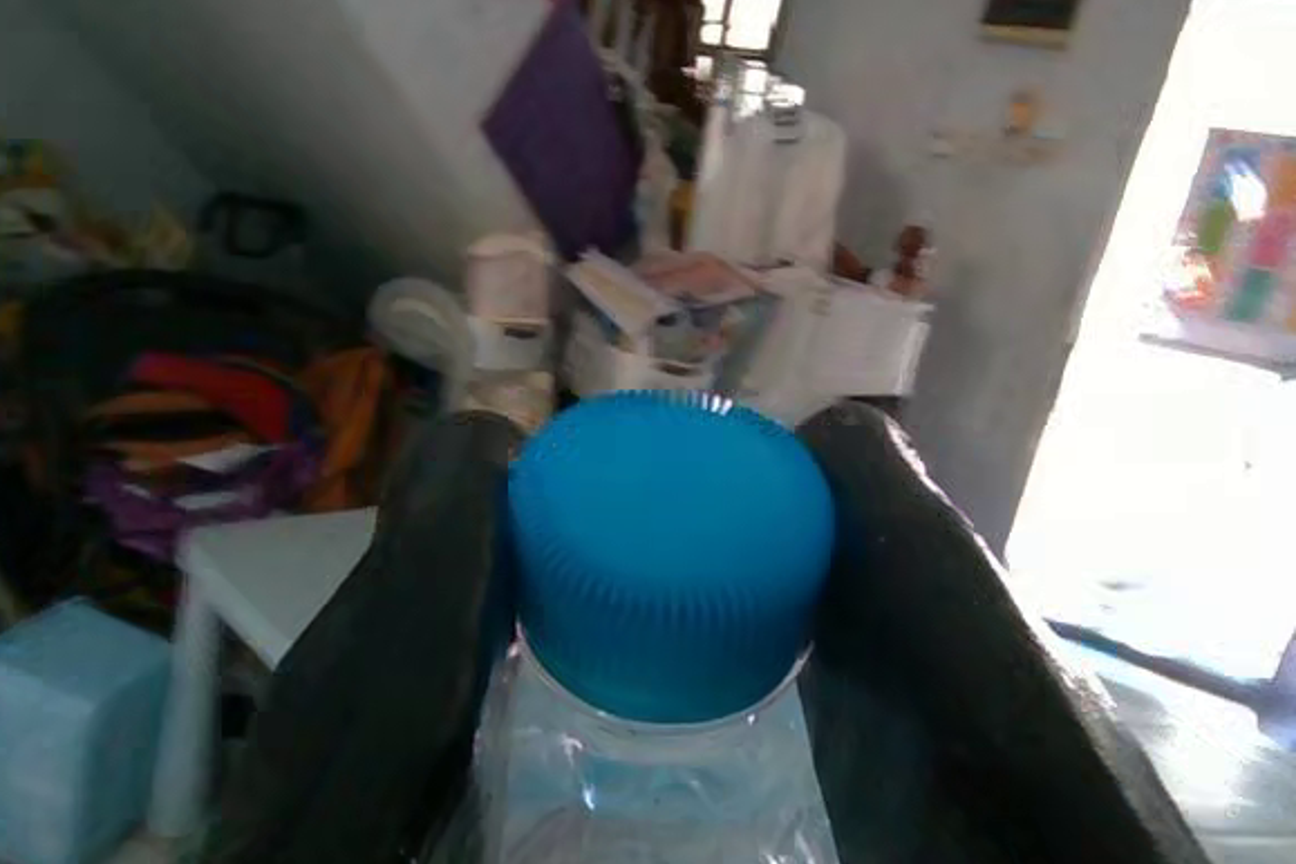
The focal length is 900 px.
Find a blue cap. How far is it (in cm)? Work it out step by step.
Location: (672, 513)
Edges: (672, 395), (672, 721)
Apparent size = 721 - 395 = 326 px
True size ≈ 2.9 cm
Distance from the camera = focal length · true size / apparent size = 900 · 2.9 / 326 = 8.0 cm
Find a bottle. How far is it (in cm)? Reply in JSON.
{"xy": [652, 688], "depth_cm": 7.4}
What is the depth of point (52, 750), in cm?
101.2
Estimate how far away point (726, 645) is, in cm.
7.2
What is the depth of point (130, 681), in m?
1.06
